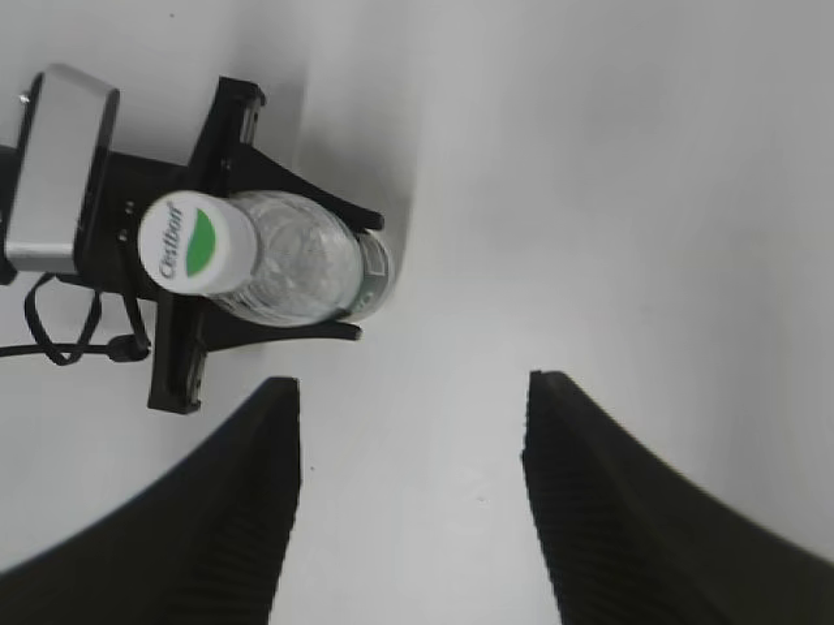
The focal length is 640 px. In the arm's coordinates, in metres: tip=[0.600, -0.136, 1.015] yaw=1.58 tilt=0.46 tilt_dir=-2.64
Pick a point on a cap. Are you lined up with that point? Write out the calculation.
Cap: pixel (189, 236)
Spot straight below the gripper: (501, 322)
Error right in the picture: about -0.082 m
Error up in the picture: about 0.039 m
Picture right, in the arm's axes = (cos(yaw), sin(yaw)) = (cos(1.58), sin(1.58)) = (-0.009, 1.000)
Picture up, in the arm's axes = (-sin(yaw), cos(yaw)) = (-1.000, -0.009)
Move = error right * picture right + error up * picture up = -0.082 * (-0.009, 1.000) + 0.039 * (-1.000, -0.009) = (-0.038, -0.082) m
Goal = tip + move = (0.600, -0.136) + (-0.038, -0.082) = (0.562, -0.218) m
Distance to move = sqrt((-0.038)^2 + (-0.082)^2) = 0.090 m
Lined up (within 0.02 m)? 0.090 >= 0.02, so no
